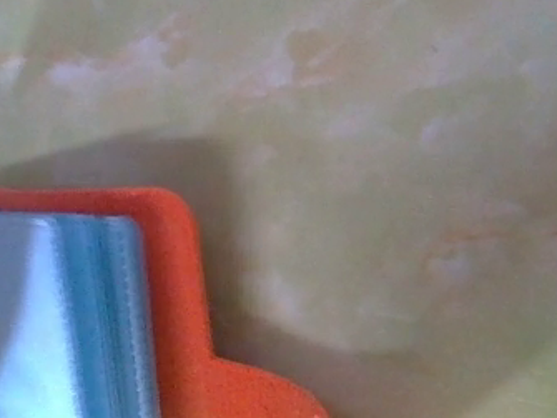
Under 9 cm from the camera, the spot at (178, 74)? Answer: no
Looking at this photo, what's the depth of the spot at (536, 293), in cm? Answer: 9.0 cm
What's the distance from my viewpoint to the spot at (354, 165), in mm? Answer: 104 mm
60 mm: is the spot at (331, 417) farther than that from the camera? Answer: yes
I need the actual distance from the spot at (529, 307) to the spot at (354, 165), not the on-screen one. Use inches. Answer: 1.4 in
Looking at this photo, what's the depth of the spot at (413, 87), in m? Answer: 0.097 m
